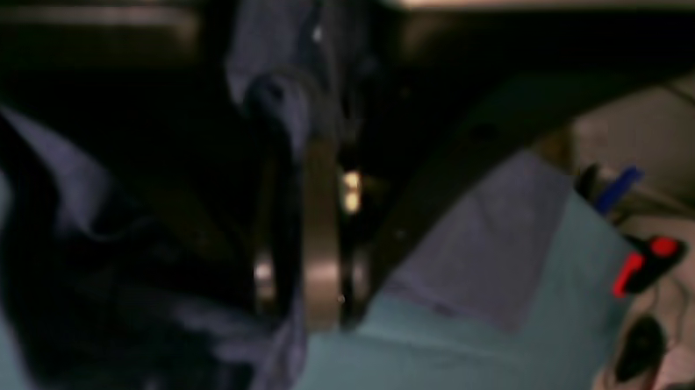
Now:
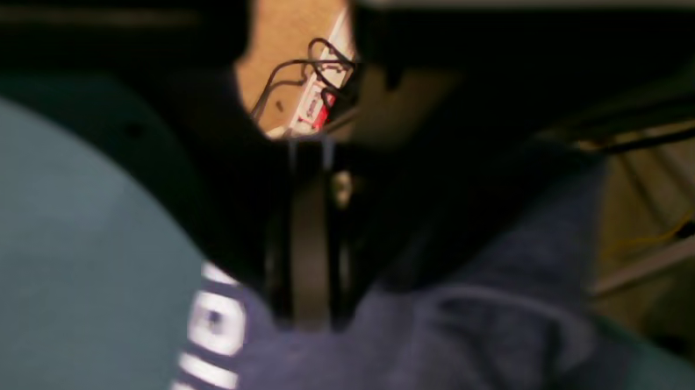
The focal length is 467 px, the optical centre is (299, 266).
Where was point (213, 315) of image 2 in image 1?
hidden
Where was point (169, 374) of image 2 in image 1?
hidden
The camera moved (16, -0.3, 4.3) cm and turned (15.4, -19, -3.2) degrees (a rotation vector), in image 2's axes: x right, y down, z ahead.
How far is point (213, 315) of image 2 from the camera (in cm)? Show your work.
In image 1: hidden, so can't triangulate
Estimated depth: about 20.6 cm
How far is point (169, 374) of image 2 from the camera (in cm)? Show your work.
In image 1: hidden, so can't triangulate
Estimated depth: about 21.2 cm
